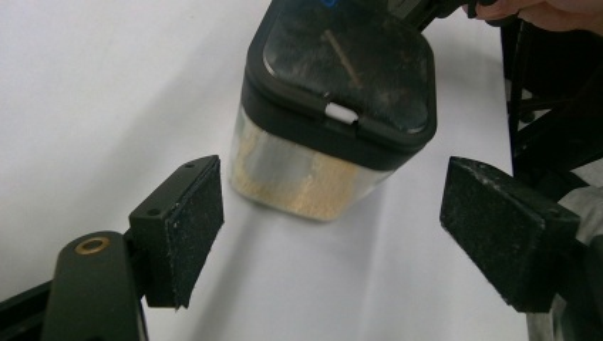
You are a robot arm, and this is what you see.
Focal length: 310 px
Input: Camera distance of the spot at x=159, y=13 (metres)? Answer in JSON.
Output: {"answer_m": 0.22}
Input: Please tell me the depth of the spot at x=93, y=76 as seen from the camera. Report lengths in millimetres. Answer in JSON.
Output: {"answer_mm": 179}
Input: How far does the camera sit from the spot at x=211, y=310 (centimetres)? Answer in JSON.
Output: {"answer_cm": 14}
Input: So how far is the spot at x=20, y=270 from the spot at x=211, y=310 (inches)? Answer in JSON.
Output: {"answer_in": 3}
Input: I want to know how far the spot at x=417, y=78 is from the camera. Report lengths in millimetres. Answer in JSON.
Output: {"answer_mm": 123}
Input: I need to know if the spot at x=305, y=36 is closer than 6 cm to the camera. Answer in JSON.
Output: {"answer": false}
